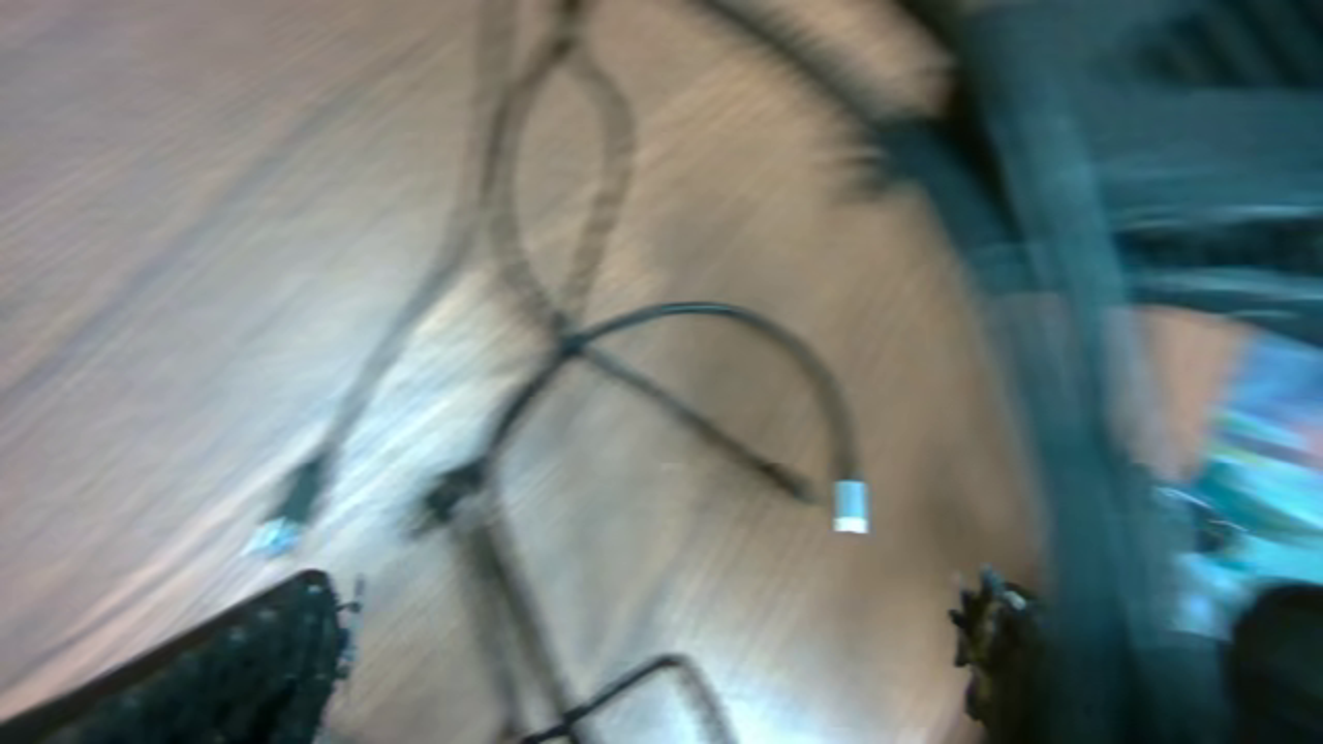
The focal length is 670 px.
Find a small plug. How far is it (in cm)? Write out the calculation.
Pixel: (852, 488)
Endpoints: (850, 480), (850, 532)
Size in the image = 532 - 480 = 52 px
Real size: about 2.8 cm
Depth = focal length * real size / size in the image = 670 * 2.8 / 52 = 36.1 cm
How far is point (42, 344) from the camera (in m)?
0.278
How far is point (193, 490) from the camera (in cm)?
28.1
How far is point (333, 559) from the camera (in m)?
0.292
